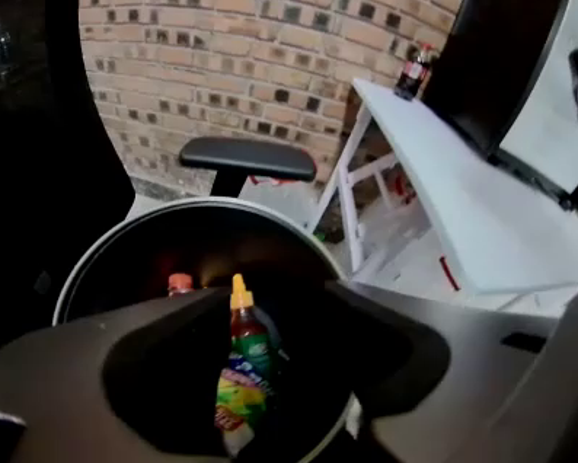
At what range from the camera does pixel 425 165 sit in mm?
263

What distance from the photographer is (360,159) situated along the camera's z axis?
0.75 m

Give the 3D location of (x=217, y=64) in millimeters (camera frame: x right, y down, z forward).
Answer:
(-202, -470, 485)

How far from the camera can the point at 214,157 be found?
333 millimetres

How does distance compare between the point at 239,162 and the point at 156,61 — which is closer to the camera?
the point at 239,162

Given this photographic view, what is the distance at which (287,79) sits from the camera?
521 millimetres

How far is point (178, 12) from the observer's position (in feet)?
1.17

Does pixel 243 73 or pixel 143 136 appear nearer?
pixel 243 73

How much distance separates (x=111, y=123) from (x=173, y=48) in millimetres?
445

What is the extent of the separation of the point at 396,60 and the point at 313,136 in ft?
1.12

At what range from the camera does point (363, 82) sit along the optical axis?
49.4 centimetres

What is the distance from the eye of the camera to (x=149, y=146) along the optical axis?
72.3 cm

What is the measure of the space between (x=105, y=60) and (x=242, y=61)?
506 millimetres

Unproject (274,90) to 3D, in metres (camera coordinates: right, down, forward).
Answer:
(-0.037, -0.407, 0.551)

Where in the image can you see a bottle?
(248, 338)

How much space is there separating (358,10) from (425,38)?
0.20 metres

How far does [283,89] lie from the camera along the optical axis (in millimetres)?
546

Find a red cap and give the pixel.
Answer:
(181, 281)

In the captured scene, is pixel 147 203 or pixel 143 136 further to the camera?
pixel 147 203
